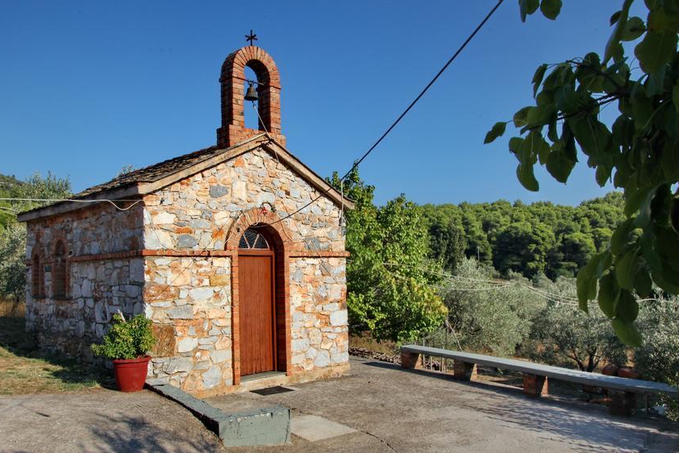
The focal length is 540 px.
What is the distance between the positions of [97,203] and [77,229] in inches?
50.9

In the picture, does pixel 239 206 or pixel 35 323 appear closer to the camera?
pixel 239 206

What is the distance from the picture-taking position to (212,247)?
908cm

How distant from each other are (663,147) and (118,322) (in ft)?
26.9

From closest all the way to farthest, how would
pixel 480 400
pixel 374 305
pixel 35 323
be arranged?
pixel 480 400 → pixel 35 323 → pixel 374 305

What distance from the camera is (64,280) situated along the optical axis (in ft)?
36.5

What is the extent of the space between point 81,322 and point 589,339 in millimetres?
14194

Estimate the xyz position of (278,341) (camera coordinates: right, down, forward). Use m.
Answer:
(-1.16, 2.18, 10.15)

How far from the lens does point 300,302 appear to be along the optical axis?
1031 centimetres

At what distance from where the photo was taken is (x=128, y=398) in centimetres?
729

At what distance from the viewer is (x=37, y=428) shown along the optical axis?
579cm

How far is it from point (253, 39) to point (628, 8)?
969cm

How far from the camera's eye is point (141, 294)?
27.3 feet

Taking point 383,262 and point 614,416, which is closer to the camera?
point 614,416

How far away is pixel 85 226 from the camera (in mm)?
10079

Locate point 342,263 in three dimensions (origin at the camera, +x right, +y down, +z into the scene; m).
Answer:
(0.05, 0.76, 11.23)

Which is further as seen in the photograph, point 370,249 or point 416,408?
point 370,249

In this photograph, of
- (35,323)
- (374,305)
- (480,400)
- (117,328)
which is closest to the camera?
(117,328)

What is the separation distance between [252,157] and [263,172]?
345mm

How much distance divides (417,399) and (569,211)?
5177 cm

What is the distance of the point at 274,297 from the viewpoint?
33.4 ft

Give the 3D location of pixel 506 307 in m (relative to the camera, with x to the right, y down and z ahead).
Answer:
(5.70, 2.77, 18.66)

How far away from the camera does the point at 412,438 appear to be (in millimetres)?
7232
